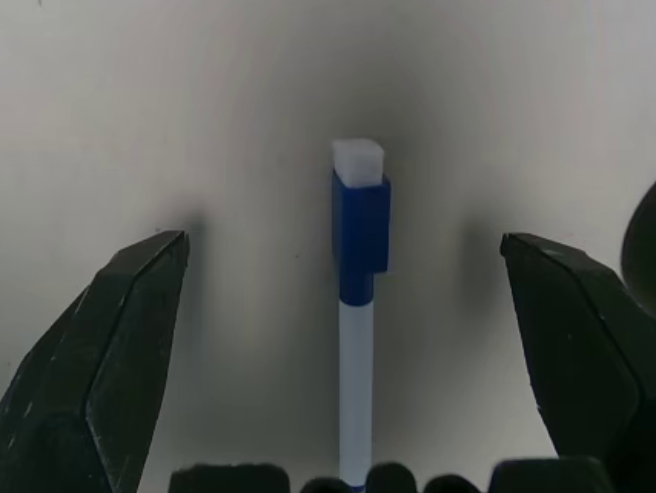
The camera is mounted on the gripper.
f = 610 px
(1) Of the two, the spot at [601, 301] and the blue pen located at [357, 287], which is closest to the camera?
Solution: The spot at [601, 301] is closer.
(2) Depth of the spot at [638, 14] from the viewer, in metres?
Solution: It's about 0.139 m away.
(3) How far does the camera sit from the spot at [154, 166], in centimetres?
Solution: Close to 13.1 cm.
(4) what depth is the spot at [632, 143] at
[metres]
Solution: 0.156 m from the camera.
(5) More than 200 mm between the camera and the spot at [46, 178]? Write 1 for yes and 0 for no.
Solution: 0
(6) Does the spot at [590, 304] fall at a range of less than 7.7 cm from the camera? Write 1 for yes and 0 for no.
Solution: 0
